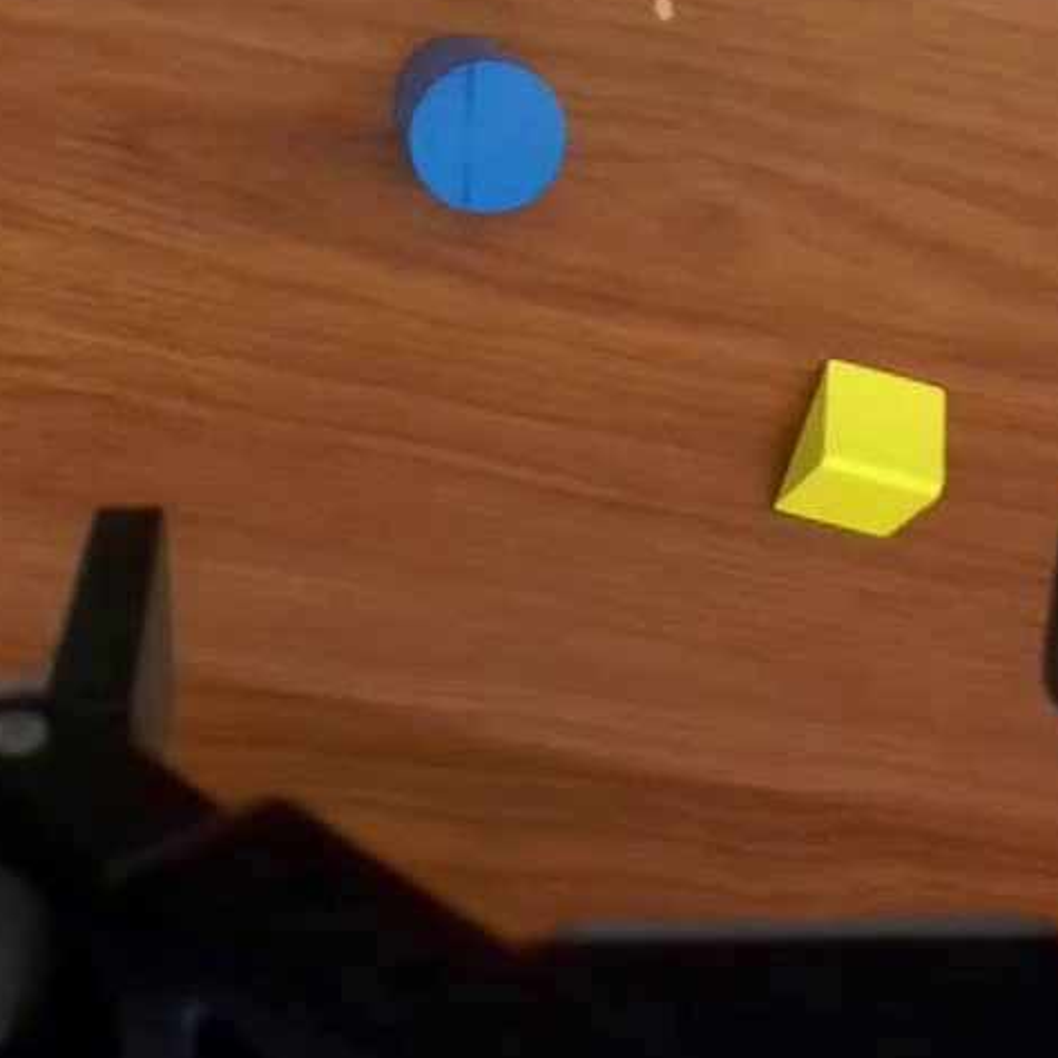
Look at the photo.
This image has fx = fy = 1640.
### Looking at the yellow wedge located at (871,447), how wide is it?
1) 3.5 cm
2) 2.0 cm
1

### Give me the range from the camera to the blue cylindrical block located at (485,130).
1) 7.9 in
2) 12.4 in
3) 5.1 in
2

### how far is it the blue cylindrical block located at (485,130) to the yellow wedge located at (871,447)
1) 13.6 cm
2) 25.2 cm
1

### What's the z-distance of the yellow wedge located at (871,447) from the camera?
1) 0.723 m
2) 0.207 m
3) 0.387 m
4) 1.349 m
3

